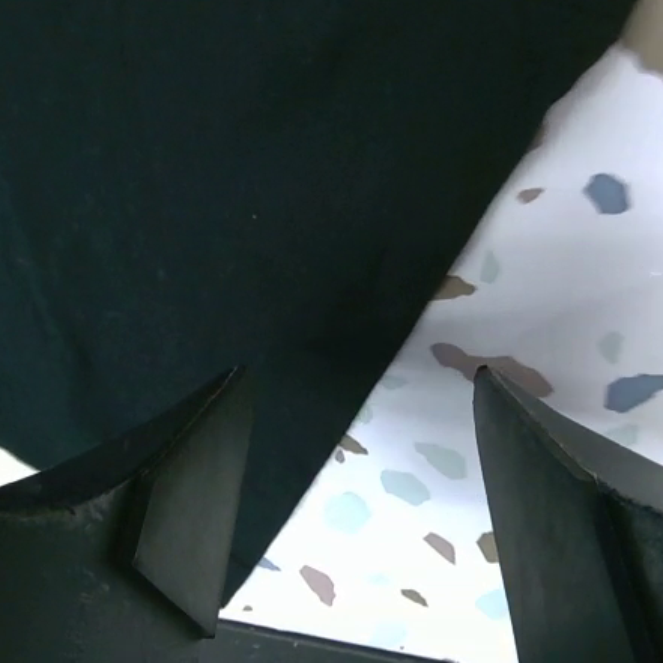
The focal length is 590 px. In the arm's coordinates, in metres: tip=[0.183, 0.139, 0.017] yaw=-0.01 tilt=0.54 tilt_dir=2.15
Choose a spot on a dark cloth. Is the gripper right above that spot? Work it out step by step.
Dark cloth: pixel (169, 163)
Spot straight below the gripper: (375, 360)
Error right in the picture ≈ -0.055 m
Error up in the picture ≈ 0.050 m
Picture right, in the arm's axes = (cos(yaw), sin(yaw)) = (cos(-0.01), sin(-0.01)) = (1.000, -0.010)
Picture up, in the arm's axes = (-sin(yaw), cos(yaw)) = (0.010, 1.000)
Move = error right × picture right + error up × picture up = -0.055 × (1.000, -0.010) + 0.050 × (0.010, 1.000) = (-0.054, 0.051) m
Target = tip + move = (0.183, 0.139) + (-0.054, 0.051) = (0.129, 0.190) m
Distance to move = √((-0.054)² + 0.051²) = 0.074 m
Lined up (within 0.02 m)? 0.074 ≥ 0.02, so no
